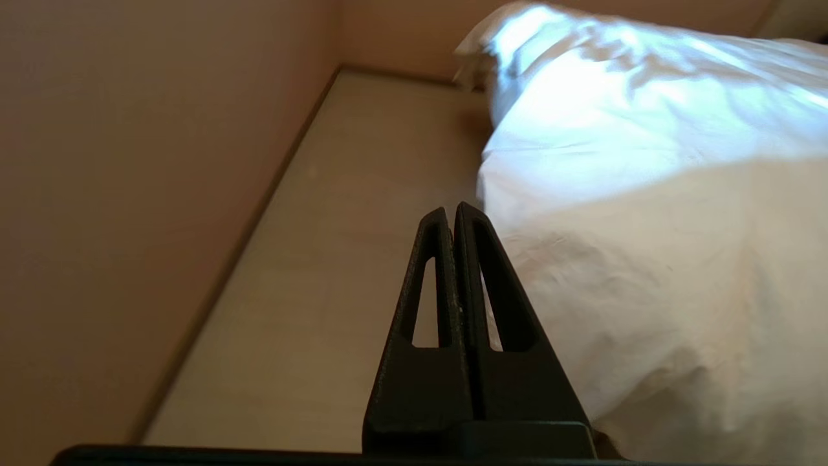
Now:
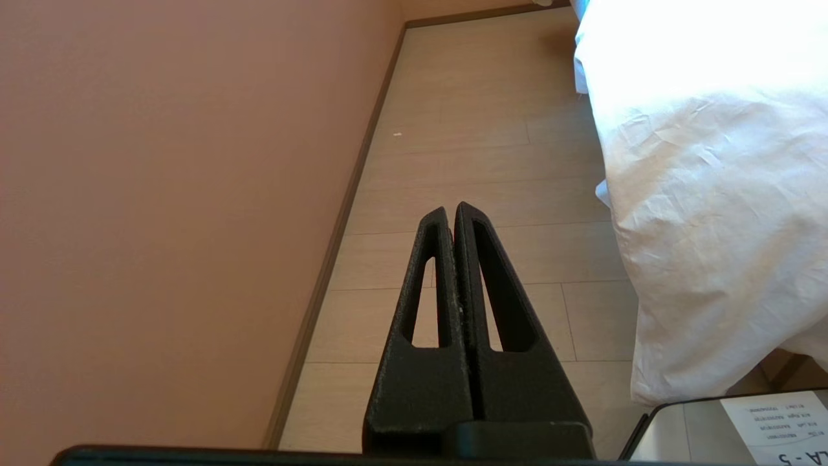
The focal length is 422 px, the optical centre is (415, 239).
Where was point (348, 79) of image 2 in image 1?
[275, 112]
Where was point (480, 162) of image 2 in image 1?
[385, 217]
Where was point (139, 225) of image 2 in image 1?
[33, 239]
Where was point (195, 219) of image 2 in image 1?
[93, 237]
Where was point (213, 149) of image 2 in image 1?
[129, 168]
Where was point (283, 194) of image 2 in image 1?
[187, 217]
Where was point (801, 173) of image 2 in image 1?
[613, 303]
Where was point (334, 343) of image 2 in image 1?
[208, 375]
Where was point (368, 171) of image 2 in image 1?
[276, 203]
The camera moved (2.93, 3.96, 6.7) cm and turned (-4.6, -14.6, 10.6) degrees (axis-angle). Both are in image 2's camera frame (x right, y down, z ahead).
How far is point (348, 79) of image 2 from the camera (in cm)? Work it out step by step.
Same point in image 1: (275, 112)
Lens distortion: small
With the camera's turn undone = (275, 112) rotated by (4.6, 14.6, -10.6) degrees = (362, 100)
Shift in y = 100 - 79 = 21 px
Pixels from centre = 100 - 239 = -139 px
Depth = (focal length * move down - pixels from centre * move ahead) / shift = (422 * 3.96 - (-139) * 6.7) / 21 = (1671.12 - (-931.3)) / 21 = 2602.42 / 21 = 123.9 cm
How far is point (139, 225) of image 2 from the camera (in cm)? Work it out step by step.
Same point in image 1: (33, 239)
Lens distortion: small
With the camera's turn undone = (33, 239) rotated by (4.6, 14.6, -10.6) degrees = (197, 258)
Shift in x = 197 - 139 = 58 px
Pixels from centre = 197 - 415 = -218 px
Depth = (focal length * move right - pixels from centre * move ahead) / shift = (422 * 2.93 - (-218) * 6.7) / 58 = (1236.46 - (-1460.6)) / 58 = 2697.06 / 58 = 46.5 cm
